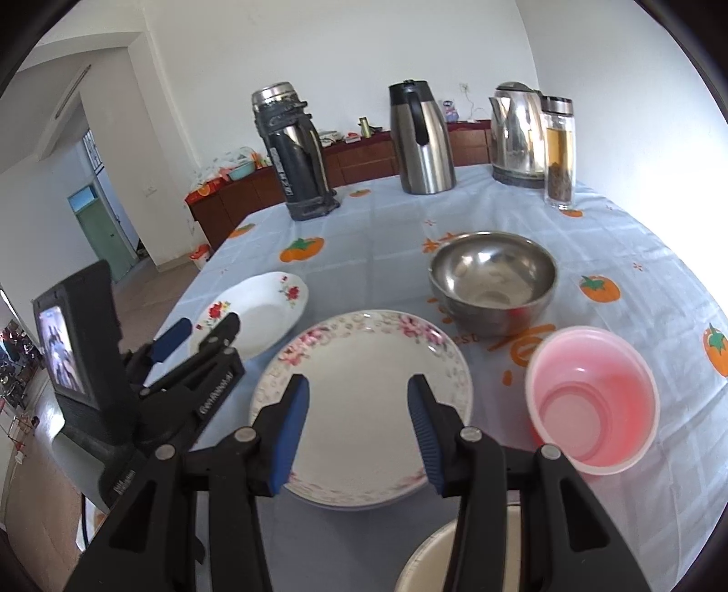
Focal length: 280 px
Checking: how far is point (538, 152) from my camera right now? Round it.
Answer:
About 0.45 metres from the camera.
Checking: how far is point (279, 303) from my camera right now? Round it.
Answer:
About 0.38 metres from the camera.
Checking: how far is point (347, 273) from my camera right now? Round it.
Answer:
About 0.40 metres from the camera.
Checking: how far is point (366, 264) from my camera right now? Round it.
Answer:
About 0.40 metres from the camera.
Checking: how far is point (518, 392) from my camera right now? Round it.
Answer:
About 0.20 metres from the camera.
